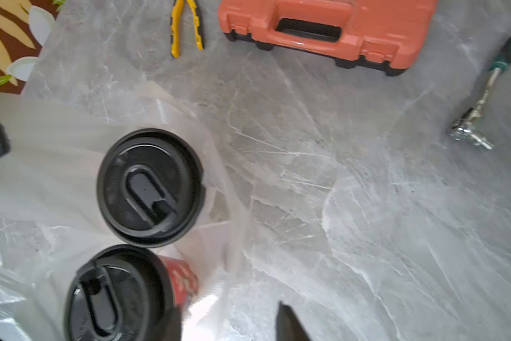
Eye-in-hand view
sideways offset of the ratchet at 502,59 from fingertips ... Right 0.317 metres
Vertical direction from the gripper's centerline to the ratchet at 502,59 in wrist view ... Up
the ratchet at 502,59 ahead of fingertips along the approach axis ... 0.254 metres
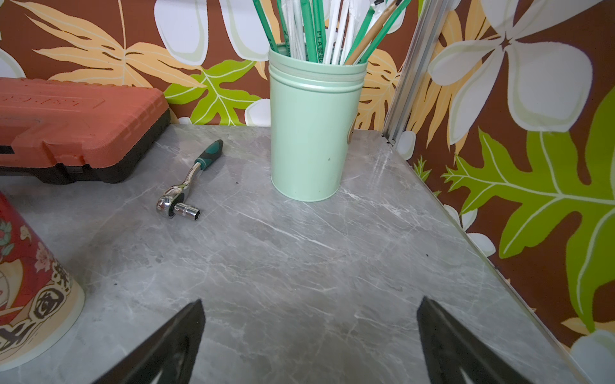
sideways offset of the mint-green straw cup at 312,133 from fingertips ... Right 0.005 metres
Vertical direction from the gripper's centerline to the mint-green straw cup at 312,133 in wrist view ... Up
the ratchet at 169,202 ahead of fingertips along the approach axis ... 0.143 metres
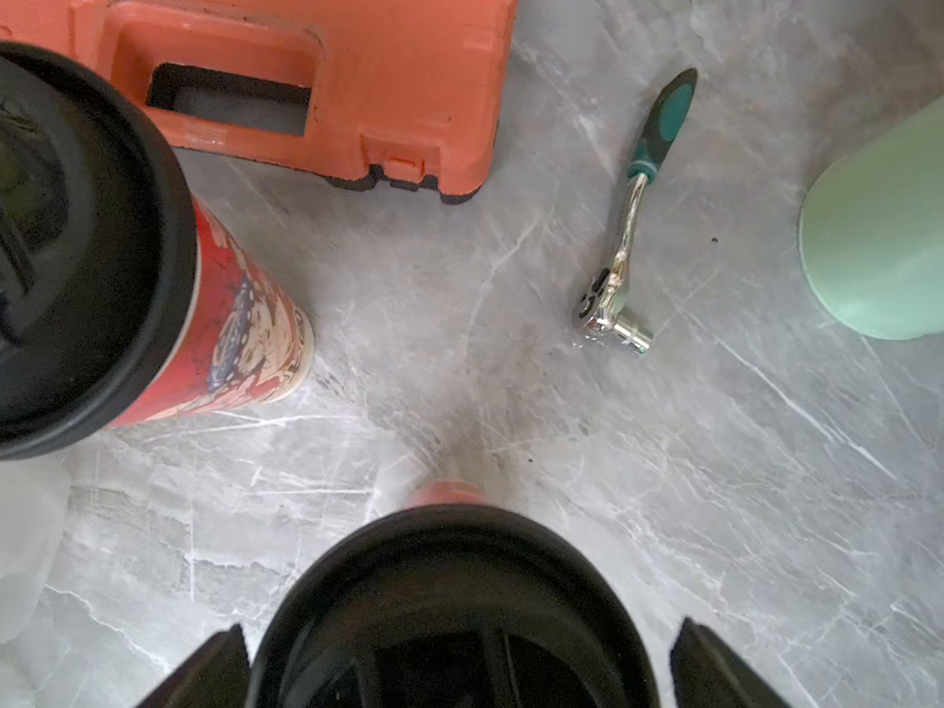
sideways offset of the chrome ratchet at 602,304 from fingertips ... Right 0.078 metres
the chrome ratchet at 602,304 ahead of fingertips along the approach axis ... 0.185 metres
